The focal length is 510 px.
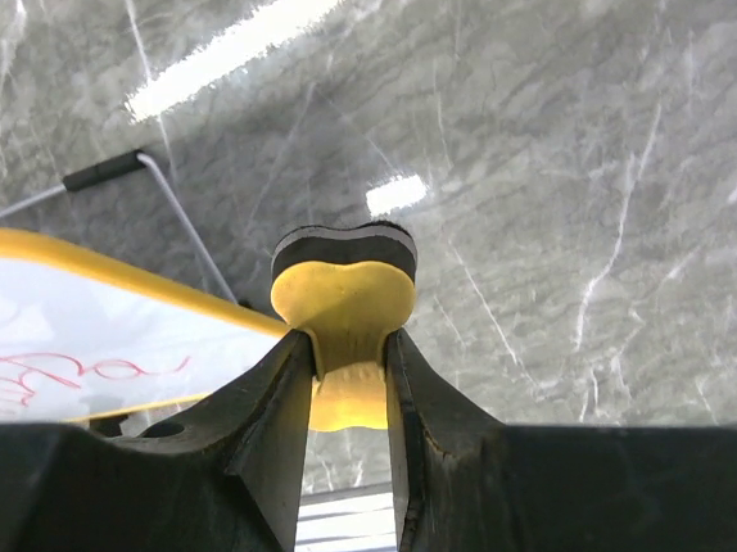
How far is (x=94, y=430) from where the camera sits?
1.168 feet

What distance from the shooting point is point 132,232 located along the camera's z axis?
0.972 ft

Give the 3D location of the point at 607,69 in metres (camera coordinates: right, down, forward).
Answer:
(0.100, -0.086, 0.209)

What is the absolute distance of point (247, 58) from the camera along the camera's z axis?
233 mm

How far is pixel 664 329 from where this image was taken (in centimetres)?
26.4

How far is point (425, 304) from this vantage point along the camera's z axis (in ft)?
0.931

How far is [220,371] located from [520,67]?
200mm

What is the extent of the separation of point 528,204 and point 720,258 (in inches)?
3.76

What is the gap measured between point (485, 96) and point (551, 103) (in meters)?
0.028

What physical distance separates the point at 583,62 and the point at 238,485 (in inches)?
8.42

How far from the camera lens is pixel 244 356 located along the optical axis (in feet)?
0.736

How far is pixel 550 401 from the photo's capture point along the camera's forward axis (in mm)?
303

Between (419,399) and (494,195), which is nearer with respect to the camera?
(419,399)

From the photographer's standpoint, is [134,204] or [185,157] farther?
[134,204]

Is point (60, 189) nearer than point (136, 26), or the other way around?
point (136, 26)

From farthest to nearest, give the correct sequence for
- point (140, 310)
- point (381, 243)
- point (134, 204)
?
1. point (134, 204)
2. point (140, 310)
3. point (381, 243)

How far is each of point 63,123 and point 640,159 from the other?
0.953ft

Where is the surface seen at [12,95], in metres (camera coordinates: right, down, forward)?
(-0.190, -0.096, 0.265)

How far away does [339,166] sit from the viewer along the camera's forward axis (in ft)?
0.826

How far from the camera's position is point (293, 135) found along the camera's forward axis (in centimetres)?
24.8

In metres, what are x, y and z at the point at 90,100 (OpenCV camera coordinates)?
(-0.144, -0.091, 0.259)

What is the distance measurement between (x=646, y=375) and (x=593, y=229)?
0.098 metres

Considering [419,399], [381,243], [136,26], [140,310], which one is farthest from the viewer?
[136,26]
